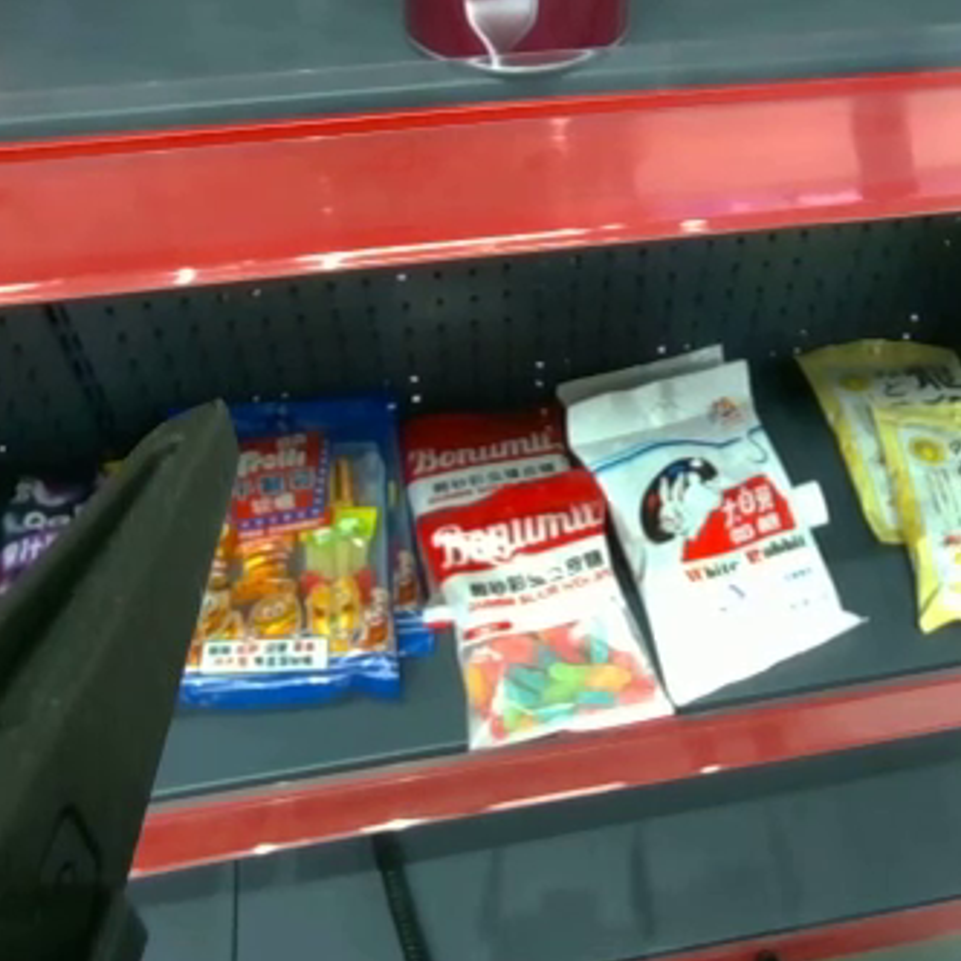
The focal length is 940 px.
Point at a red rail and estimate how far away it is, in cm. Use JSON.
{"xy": [481, 192], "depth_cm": 25.6}
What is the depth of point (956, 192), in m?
0.275
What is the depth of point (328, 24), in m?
0.278
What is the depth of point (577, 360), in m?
0.739
